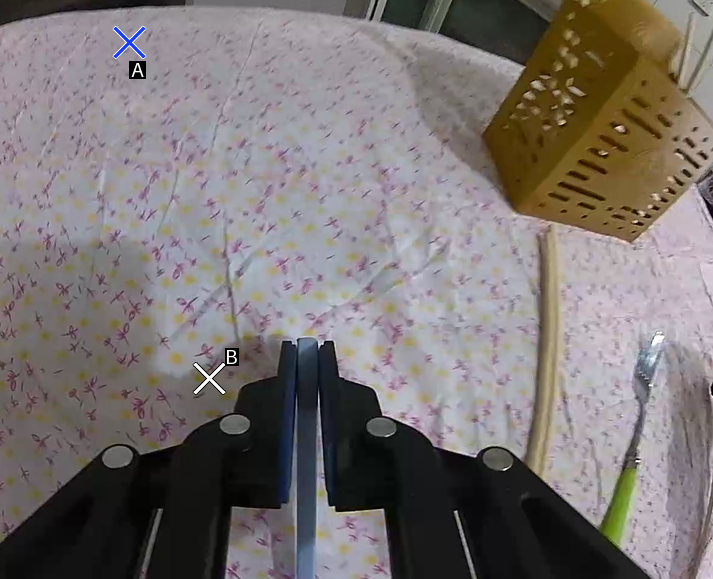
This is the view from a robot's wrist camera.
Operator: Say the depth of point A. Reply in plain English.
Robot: Somewhere near 19.5 cm.
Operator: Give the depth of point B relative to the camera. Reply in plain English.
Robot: That's 12.9 cm.
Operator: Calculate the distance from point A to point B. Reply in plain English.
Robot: Around 25.0 cm.
